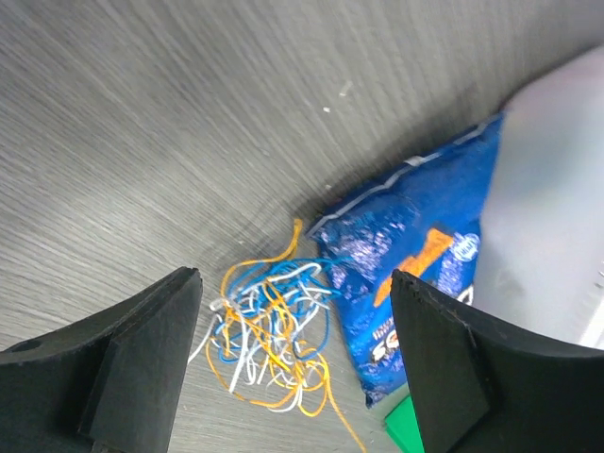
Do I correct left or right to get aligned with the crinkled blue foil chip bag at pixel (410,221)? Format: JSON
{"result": "right"}
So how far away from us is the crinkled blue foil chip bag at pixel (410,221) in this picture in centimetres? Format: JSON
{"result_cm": 27.1}
